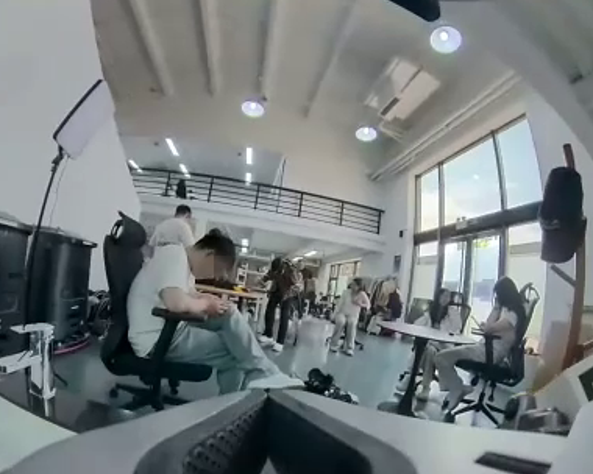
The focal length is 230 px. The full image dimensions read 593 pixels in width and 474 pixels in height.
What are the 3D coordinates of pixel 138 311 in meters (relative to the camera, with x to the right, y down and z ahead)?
(-0.756, 0.340, 0.937)

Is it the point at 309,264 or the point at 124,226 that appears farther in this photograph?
the point at 309,264

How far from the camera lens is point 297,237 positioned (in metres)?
6.979

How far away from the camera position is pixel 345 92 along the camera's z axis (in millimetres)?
5851

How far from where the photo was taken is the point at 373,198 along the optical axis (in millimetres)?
7192

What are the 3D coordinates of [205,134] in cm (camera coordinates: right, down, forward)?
(-251.5, -300.4, 632.5)

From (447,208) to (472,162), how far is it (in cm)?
120.7

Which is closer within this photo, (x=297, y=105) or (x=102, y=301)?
(x=102, y=301)

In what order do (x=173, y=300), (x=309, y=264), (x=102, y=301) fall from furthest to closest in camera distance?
(x=309, y=264) > (x=102, y=301) > (x=173, y=300)

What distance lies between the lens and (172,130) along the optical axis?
239.44 inches

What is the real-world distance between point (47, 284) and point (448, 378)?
3.647 metres

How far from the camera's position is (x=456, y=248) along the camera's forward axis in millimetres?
4980

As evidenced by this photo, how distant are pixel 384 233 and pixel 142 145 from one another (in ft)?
25.369

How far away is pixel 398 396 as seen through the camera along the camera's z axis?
6.313 ft

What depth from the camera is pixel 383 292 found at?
6.032m

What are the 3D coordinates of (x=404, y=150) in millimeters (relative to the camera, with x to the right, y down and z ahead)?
(2869, -2323, 6072)

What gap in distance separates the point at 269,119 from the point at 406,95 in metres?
3.632

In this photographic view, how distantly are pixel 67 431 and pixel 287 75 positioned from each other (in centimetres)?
714.9

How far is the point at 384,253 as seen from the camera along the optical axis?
6899 mm

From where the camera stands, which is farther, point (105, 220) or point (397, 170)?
point (397, 170)

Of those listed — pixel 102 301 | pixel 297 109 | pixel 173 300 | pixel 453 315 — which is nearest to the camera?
pixel 173 300

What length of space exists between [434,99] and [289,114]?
12.493 feet

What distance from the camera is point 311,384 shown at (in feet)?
5.487
